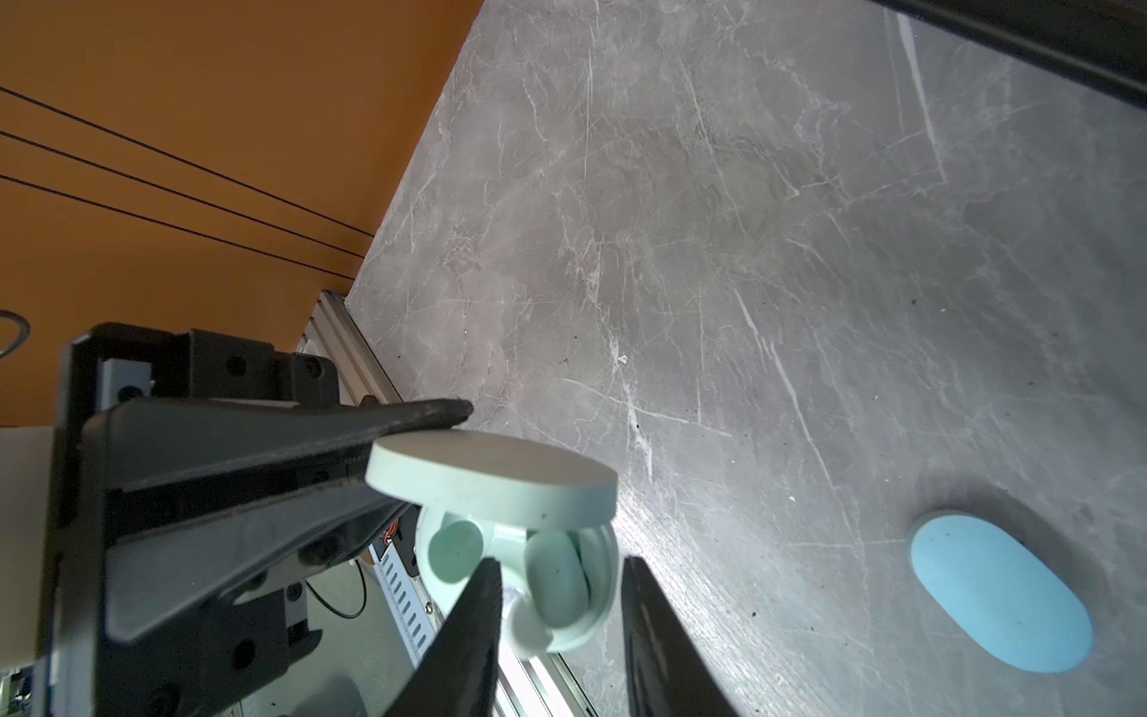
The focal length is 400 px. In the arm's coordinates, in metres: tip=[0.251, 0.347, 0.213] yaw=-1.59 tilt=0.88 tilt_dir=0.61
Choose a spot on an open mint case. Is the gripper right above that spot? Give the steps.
Open mint case: pixel (593, 611)
Going straight down, the gripper lands at: (588, 560)
Offset right in the picture: about 0.000 m
Offset up in the picture: about -0.012 m
Picture right, in the arm's axes = (cos(yaw), sin(yaw)) = (cos(-1.59), sin(-1.59)) = (-0.019, -1.000)
Picture up, in the arm's axes = (-sin(yaw), cos(yaw)) = (1.000, -0.019)
Move = offset right * picture right + offset up * picture up = 0.000 * (-0.019, -1.000) + (-0.012) * (1.000, -0.019) = (-0.012, 0.000) m
Target = tip + move = (0.251, 0.347) + (-0.012, 0.000) = (0.239, 0.347) m
Distance to move = sqrt((-0.012)^2 + 0.000^2) = 0.012 m
Lined up (within 0.02 m)? 0.012 < 0.02, so yes
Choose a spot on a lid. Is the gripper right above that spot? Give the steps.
Lid: pixel (496, 472)
Going straight down, the gripper lands at: (588, 560)
Offset right in the picture: about 0.004 m
Offset up in the picture: about 0.023 m
Picture right, in the arm's axes = (cos(yaw), sin(yaw)) = (cos(-1.59), sin(-1.59)) = (-0.019, -1.000)
Picture up, in the arm's axes = (-sin(yaw), cos(yaw)) = (1.000, -0.019)
Move = offset right * picture right + offset up * picture up = 0.004 * (-0.019, -1.000) + 0.023 * (1.000, -0.019) = (0.023, -0.004) m
Target = tip + move = (0.251, 0.347) + (0.023, -0.004) = (0.274, 0.343) m
Distance to move = sqrt(0.023^2 + (-0.004)^2) = 0.023 m
Lined up (within 0.02 m)? 0.023 >= 0.02, so no
